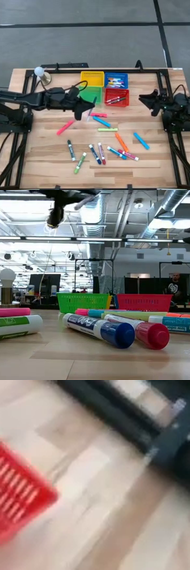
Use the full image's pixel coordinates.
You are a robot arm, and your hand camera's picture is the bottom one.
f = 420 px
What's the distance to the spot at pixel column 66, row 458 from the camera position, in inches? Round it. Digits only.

21

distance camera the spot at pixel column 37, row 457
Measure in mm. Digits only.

515

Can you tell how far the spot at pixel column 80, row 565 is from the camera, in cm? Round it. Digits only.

43

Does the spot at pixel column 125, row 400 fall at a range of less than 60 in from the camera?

Yes.

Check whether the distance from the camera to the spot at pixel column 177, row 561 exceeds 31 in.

No.

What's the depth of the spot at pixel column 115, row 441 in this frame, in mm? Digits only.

606

